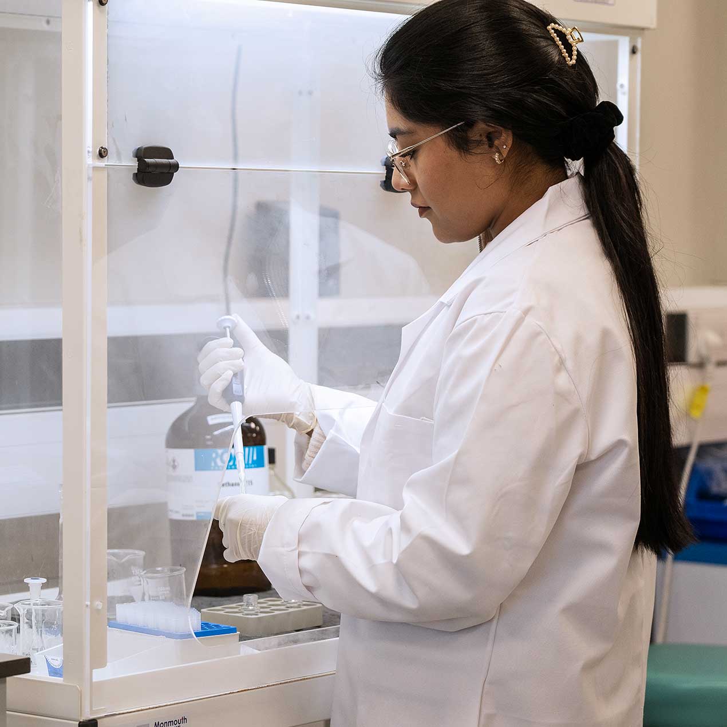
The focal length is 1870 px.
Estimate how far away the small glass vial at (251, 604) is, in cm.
218.9
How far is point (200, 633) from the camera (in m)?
2.018
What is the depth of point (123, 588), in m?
1.982
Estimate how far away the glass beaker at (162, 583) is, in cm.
202.2
